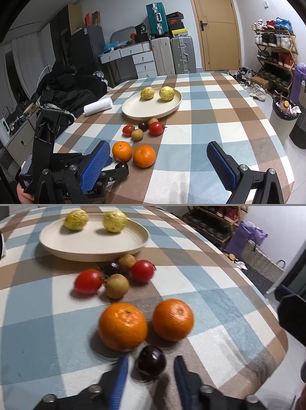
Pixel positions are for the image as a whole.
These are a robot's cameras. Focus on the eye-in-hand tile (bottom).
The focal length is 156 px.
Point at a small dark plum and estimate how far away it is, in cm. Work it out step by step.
Position in the image: (151, 364)
Endpoints: (138, 356), (165, 366)
Size in the image = √((165 − 138)² + (366 − 356)²) = 29 px
Real size ≈ 2.5 cm
Distance = focal length × real size / size in the image = 156 × 2.5 / 29 = 13.4 cm
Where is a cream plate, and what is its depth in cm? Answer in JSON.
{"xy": [94, 248], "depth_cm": 24.4}
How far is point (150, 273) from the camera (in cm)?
20.2
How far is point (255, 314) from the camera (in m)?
0.259
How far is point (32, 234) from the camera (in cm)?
24.9
